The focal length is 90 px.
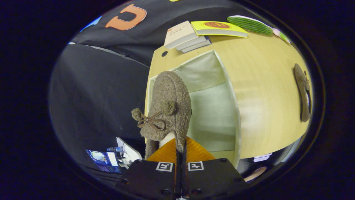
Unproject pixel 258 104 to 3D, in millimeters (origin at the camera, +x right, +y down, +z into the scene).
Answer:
(240, 5, 204)

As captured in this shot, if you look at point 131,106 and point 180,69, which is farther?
point 131,106

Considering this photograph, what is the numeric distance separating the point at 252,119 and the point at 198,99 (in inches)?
8.17

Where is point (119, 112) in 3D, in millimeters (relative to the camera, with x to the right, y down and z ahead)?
(-615, 101, 754)

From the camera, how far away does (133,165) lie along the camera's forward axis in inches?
2.16

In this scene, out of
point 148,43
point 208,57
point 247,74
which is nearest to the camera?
point 208,57

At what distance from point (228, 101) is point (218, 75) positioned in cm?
10.5

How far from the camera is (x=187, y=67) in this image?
0.621ft

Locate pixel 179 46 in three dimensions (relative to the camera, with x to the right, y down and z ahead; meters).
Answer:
(-0.007, -0.308, 0.353)

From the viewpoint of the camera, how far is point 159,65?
0.531 metres

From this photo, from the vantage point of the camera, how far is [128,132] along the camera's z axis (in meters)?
0.841

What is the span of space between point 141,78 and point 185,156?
1.011 m

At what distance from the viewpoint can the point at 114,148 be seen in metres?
0.630

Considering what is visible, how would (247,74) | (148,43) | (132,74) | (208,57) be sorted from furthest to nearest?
(132,74)
(148,43)
(247,74)
(208,57)

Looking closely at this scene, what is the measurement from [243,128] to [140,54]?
99.7 cm

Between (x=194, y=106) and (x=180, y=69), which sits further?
(x=194, y=106)

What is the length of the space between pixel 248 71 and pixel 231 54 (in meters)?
0.117

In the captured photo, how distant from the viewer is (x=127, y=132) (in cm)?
82.1

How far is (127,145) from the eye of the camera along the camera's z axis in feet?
1.986

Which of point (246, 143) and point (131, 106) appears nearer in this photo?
point (246, 143)

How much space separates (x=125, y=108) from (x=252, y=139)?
998 millimetres

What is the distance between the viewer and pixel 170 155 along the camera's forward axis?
3.46 inches

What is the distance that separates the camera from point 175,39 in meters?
0.304
